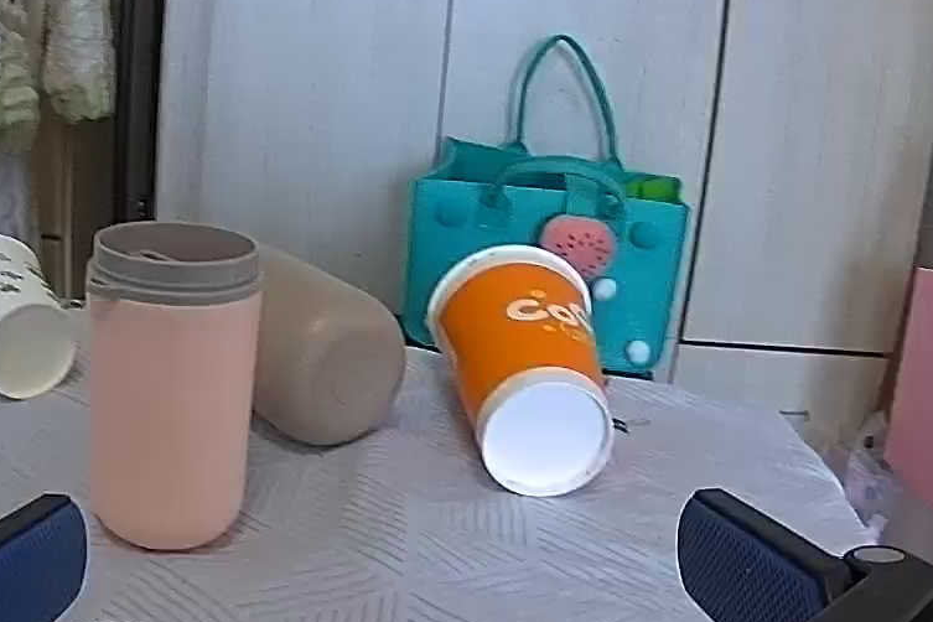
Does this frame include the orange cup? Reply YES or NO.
YES

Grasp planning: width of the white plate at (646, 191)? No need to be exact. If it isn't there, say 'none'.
none

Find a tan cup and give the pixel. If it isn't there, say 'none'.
(326, 353)

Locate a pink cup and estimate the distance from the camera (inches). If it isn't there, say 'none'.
(174, 384), 12 in

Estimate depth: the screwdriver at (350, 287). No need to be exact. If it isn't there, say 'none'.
none

